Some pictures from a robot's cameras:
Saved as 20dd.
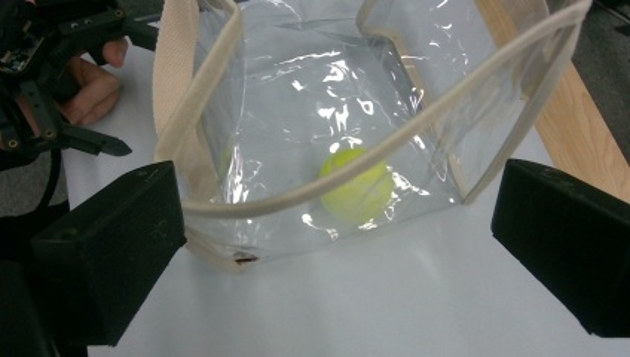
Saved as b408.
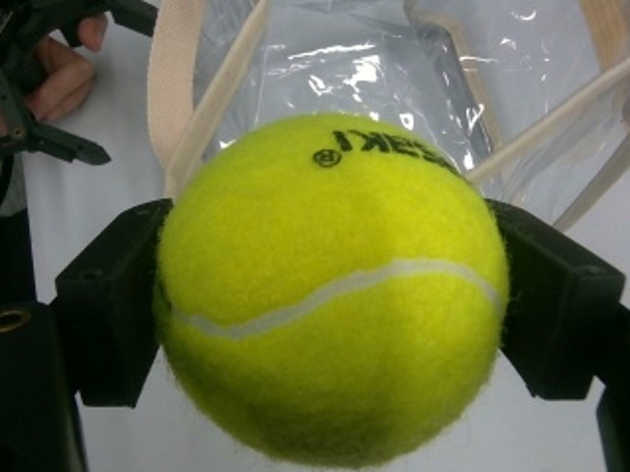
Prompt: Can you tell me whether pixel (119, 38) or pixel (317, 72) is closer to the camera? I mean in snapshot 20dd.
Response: pixel (119, 38)

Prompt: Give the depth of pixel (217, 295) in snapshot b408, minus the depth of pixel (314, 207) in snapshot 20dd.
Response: -26.2 cm

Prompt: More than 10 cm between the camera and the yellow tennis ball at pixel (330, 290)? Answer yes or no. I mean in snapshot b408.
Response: no

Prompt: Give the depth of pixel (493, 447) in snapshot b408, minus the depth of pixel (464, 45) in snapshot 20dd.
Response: -5.5 cm

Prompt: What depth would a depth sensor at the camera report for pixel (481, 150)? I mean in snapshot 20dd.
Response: around 34.6 cm

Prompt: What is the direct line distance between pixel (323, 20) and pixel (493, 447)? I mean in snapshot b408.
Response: around 36.6 cm

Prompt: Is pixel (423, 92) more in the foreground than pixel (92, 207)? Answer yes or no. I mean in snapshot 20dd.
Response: no

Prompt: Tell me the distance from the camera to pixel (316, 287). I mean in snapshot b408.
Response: around 6.4 cm

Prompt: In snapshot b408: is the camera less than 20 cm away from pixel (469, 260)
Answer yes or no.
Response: yes

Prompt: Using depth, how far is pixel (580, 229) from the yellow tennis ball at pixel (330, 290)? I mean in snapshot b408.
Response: around 35.6 cm

